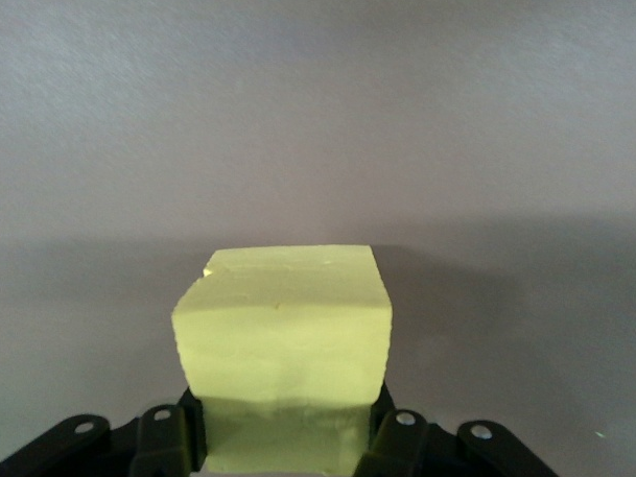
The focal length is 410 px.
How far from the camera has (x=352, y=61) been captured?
172mm

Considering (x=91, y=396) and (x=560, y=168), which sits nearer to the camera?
(x=560, y=168)

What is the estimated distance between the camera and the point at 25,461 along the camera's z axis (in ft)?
0.304

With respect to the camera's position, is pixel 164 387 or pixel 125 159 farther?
pixel 164 387

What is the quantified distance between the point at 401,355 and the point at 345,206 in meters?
0.080

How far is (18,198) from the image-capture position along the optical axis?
0.622ft

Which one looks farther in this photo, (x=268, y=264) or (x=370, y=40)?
(x=370, y=40)

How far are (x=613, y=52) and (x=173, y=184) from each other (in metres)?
0.198

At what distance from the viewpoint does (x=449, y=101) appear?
0.175 metres

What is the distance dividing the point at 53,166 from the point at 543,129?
222 millimetres

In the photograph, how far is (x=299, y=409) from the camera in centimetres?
11.7

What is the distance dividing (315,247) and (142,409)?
136 mm

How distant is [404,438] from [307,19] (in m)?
0.160

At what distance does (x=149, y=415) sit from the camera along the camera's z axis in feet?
0.372

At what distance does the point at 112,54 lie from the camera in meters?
0.174

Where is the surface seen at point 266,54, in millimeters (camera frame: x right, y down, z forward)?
(-22, -79, 172)

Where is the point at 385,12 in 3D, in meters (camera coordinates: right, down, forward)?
(0.028, -0.094, 0.168)

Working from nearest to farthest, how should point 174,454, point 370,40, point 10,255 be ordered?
point 174,454
point 370,40
point 10,255

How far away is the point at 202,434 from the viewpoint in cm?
12.7

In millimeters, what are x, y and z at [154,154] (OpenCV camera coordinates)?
(-74, -38, 183)

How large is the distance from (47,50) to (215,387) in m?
0.163

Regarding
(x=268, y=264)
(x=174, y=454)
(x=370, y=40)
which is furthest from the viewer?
(x=370, y=40)

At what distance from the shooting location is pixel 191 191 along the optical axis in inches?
7.34
